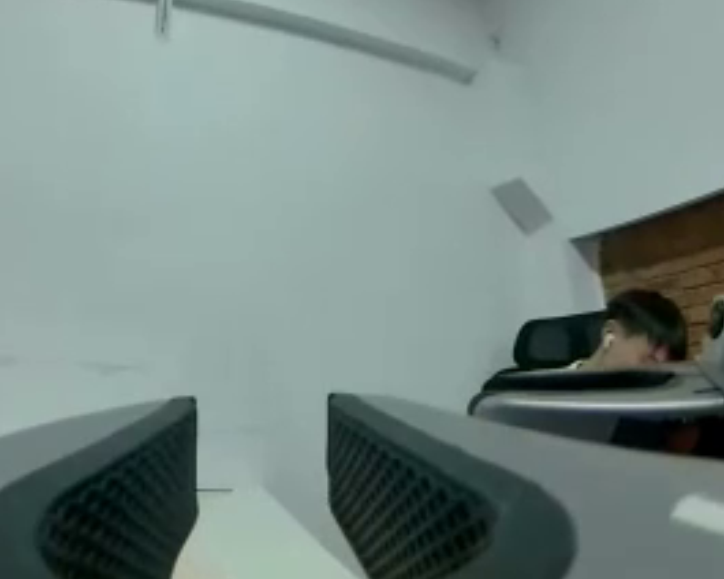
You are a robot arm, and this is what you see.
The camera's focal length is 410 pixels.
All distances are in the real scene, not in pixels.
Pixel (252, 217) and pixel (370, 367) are 54 cm apart.
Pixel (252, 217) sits 107 cm from the camera.
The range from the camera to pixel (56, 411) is 77 cm.
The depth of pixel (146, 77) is 95 cm.
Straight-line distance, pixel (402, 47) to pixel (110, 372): 148 cm.
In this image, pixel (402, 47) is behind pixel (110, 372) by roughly 59 cm.
